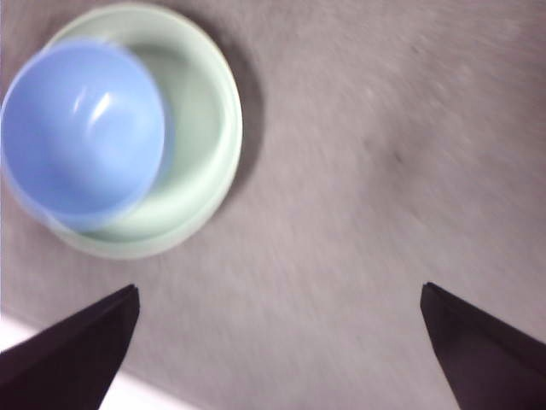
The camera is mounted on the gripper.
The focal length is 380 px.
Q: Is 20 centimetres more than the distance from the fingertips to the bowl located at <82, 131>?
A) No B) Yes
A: A
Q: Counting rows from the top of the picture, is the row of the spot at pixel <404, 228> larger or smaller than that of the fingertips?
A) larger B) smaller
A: B
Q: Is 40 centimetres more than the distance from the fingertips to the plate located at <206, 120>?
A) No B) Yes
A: B
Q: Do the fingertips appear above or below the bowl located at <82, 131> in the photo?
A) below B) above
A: A
